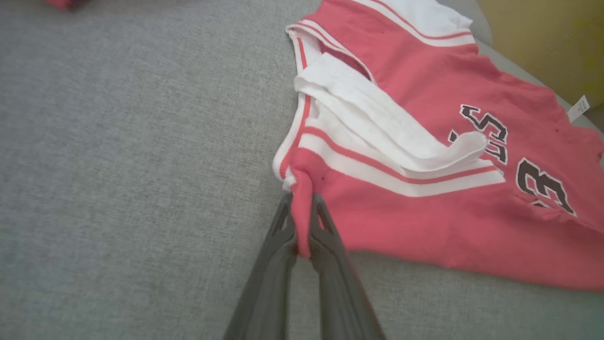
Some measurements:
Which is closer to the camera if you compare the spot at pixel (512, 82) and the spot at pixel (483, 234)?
The closer one is the spot at pixel (483, 234).
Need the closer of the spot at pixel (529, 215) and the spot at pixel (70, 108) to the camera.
The spot at pixel (70, 108), by the look of it.
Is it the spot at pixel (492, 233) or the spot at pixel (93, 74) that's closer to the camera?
That's the spot at pixel (93, 74).
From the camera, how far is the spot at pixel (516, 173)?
I'd estimate 0.196 metres.
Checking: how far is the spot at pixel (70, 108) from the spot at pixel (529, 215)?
It's about 0.294 metres.
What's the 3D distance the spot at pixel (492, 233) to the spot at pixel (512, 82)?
It comes to 0.207 metres.
